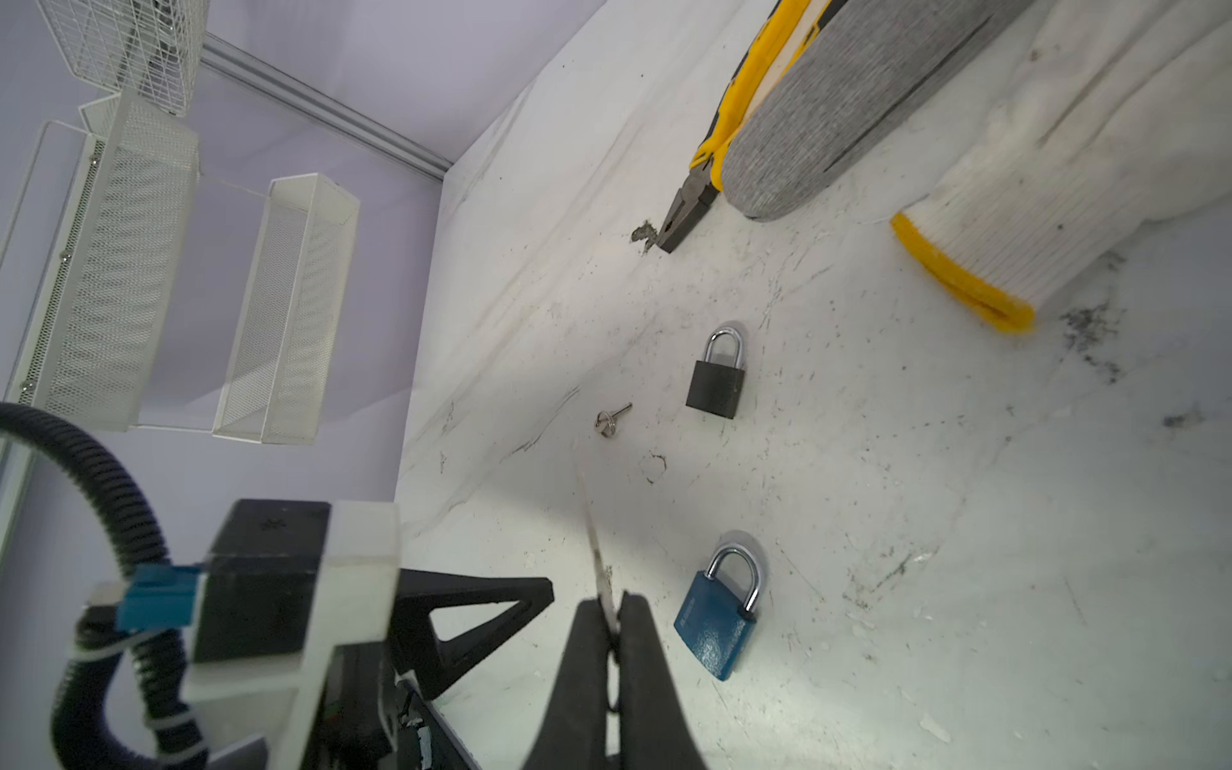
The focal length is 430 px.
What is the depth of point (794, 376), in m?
0.234
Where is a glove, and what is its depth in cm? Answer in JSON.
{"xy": [1101, 153], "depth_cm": 15.2}
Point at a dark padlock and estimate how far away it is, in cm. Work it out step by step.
Pixel: (716, 383)
Edges: (709, 412), (730, 326)
Size in the image = sqrt((730 - 709)^2 + (412 - 326)^2) = 89 px
Real size: about 5.1 cm
Depth = focal length * real size / size in the image = 430 * 5.1 / 89 = 24.6 cm
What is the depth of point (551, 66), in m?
0.526
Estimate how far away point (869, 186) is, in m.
0.221
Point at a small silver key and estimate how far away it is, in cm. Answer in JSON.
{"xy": [605, 423], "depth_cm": 33.8}
